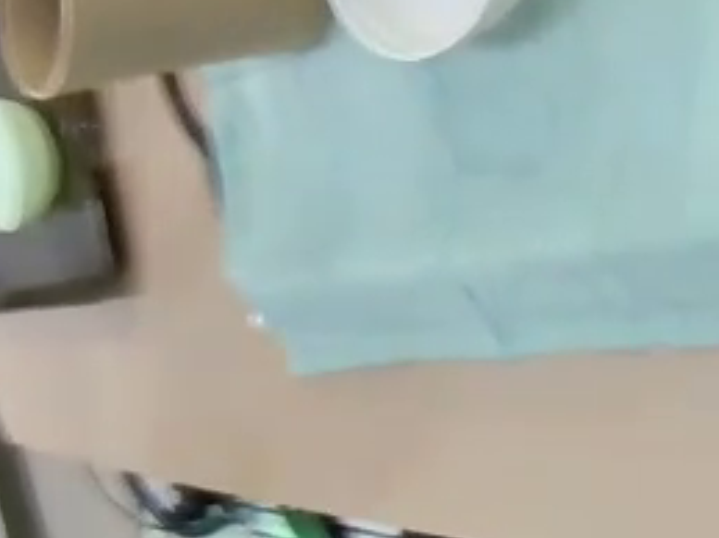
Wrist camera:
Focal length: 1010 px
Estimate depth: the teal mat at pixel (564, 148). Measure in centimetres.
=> 42.8 cm
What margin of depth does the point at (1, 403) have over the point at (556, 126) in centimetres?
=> 72.2 cm
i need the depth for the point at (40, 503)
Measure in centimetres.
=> 402.6 cm
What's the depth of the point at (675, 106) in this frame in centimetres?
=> 37.9 cm
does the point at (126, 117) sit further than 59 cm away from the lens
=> Yes
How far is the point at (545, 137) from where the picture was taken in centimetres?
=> 43.4 cm
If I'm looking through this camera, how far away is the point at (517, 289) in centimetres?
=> 45.4 cm
